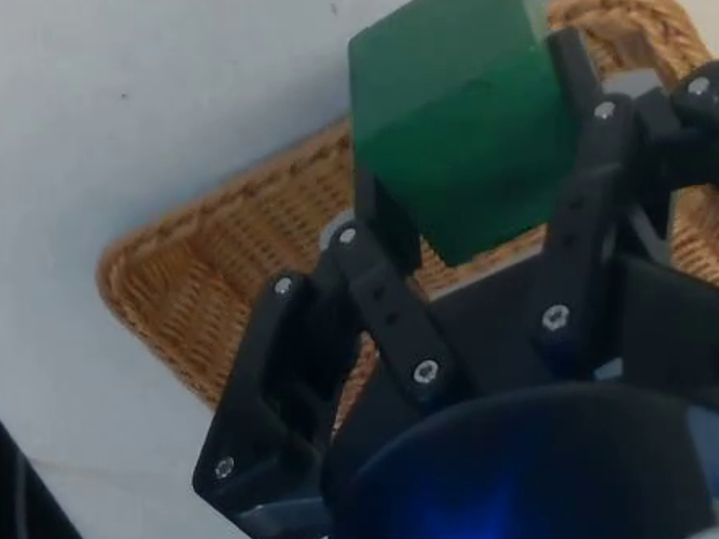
> what is distance of the surface at [179, 23] to the camera
A rough figure will do.
45 centimeters.
> Which of the surface at [156, 43] or the basket @ [213, 275] is the shorter distance from the camera?
The surface at [156, 43].
> Depth order question: does the surface at [291, 23] come after the surface at [211, 530] going away from the camera? Answer yes or no.
No.
> Which is the far one, the surface at [23, 362] or the surface at [208, 242]?
The surface at [23, 362].
> Checking: how far is the basket @ [213, 275] from the surface at [208, 242]? A rough figure will do.
2 centimeters.
> Tell me the distance from the viewpoint to the surface at [132, 197]. A rough figure will do.
52 centimeters.
> Kindly provide the distance between the surface at [291, 23] and the surface at [179, 23]. A rough figure will do.
5 centimeters.
